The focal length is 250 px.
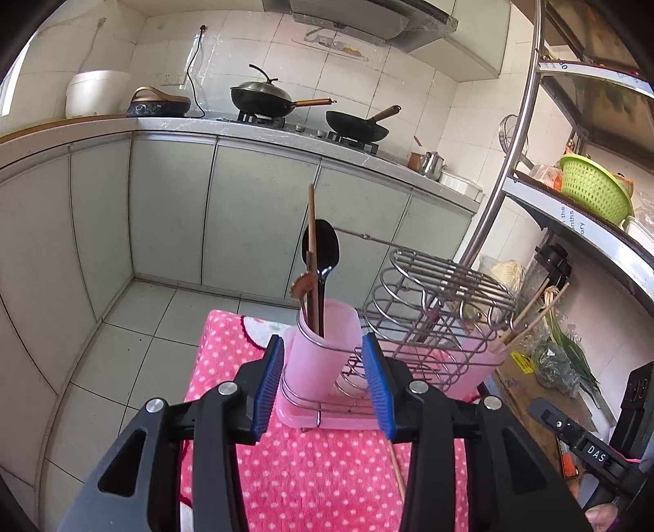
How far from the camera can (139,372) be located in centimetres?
66.6

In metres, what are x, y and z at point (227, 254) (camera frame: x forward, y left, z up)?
(1.016, 0.415, 0.096)

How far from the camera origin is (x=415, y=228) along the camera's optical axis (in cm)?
106.5

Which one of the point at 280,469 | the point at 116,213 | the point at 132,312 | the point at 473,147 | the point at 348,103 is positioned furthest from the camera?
the point at 348,103

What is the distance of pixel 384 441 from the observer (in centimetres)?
29.2

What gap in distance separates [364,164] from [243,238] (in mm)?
562

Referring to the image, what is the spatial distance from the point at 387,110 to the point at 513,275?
71.3 cm

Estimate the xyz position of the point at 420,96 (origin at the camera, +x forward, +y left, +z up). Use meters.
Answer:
(1.198, -0.599, 1.134)

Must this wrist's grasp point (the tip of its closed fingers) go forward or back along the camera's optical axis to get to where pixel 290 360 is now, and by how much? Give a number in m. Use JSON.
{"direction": "forward", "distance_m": 0.125}

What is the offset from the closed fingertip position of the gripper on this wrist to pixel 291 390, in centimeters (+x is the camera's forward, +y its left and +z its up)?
(13.6, 3.8, -9.5)

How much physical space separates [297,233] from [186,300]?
1.990 feet

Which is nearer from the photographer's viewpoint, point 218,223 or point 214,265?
point 218,223

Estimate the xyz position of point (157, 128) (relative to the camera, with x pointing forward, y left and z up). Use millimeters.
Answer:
(667, 626, 558)

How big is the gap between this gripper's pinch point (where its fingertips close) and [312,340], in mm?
85

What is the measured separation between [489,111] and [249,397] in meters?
1.554

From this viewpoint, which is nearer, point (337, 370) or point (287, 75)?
point (337, 370)

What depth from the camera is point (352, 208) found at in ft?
3.230

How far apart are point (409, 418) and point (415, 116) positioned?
5.539 ft

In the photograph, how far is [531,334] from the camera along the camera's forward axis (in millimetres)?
491

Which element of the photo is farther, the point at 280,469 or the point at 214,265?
the point at 214,265

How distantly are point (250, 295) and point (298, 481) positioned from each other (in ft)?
3.279

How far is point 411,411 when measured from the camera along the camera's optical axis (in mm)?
70

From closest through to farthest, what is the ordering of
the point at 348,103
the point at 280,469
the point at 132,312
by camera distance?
the point at 280,469, the point at 132,312, the point at 348,103

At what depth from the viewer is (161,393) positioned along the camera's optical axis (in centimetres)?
64.4

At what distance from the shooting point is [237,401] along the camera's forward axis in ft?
0.238

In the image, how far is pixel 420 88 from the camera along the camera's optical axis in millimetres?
1169

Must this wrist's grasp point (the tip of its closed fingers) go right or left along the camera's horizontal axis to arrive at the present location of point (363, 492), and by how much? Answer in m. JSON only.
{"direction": "right", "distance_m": 0.048}
